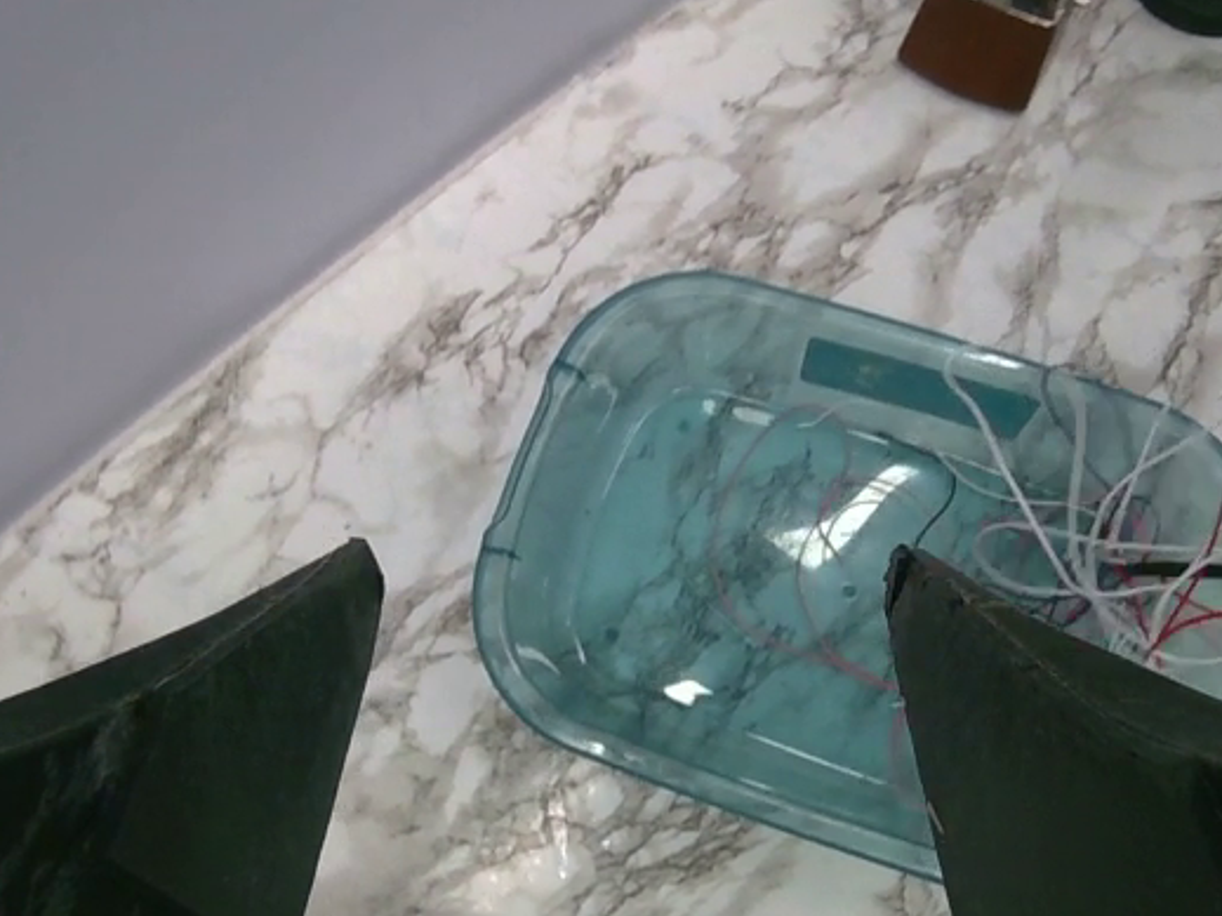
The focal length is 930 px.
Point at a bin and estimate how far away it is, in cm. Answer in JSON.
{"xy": [523, 563], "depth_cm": 45.3}
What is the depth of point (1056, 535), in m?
0.526
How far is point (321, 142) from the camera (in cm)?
51.0
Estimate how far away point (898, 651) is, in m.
0.147
